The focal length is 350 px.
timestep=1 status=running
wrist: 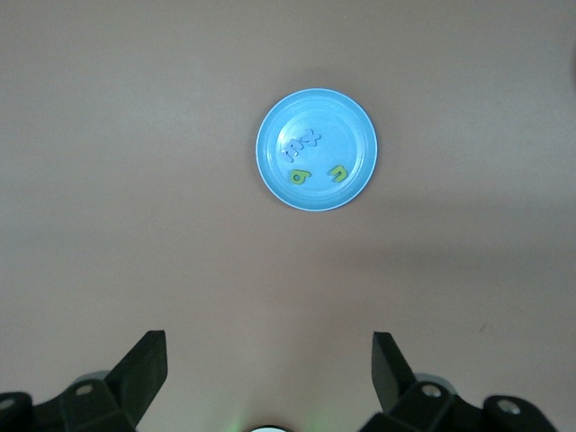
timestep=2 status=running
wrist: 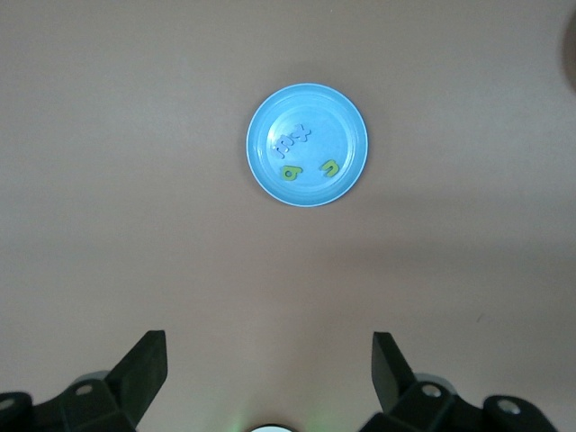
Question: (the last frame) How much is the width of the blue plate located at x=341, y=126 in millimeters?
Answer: 200

